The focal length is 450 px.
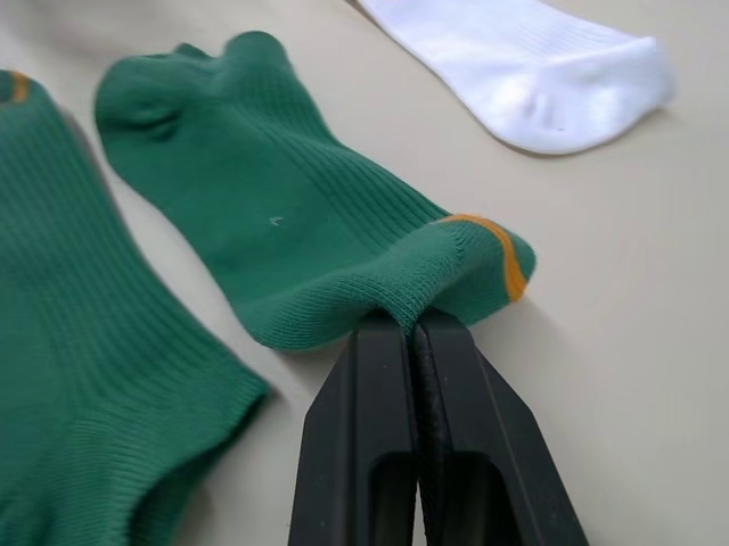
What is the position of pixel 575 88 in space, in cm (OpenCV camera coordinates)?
(9.1, -8.0, 19.2)

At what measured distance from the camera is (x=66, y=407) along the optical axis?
0.13m

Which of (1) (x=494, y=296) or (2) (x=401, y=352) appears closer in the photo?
(2) (x=401, y=352)

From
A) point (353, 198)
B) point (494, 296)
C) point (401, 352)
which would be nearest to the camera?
point (401, 352)

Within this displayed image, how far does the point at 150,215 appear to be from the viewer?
0.17m

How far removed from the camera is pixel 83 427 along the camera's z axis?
12.3cm

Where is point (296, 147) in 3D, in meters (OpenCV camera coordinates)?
(-0.026, -0.046, 0.167)

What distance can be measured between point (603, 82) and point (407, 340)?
17.5 cm

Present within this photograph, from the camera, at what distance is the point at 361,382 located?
0.07 meters

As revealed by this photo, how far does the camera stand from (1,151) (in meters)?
0.17

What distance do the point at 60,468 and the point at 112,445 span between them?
0.043ft

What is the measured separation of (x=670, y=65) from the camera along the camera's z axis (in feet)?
0.68

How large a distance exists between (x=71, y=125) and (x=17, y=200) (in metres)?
0.04

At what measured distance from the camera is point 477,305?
11.6 cm

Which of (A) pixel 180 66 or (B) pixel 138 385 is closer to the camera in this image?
(B) pixel 138 385

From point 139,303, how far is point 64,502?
0.189 feet

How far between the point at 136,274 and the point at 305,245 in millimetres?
58

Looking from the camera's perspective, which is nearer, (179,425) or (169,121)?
(179,425)

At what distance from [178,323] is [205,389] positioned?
0.02 meters

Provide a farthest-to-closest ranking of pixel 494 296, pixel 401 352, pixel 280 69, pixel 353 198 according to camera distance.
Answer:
pixel 280 69
pixel 353 198
pixel 494 296
pixel 401 352

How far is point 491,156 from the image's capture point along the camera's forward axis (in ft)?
0.60

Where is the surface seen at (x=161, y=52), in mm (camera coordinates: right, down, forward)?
(-95, -102, 206)

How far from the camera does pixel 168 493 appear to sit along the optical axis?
120 mm
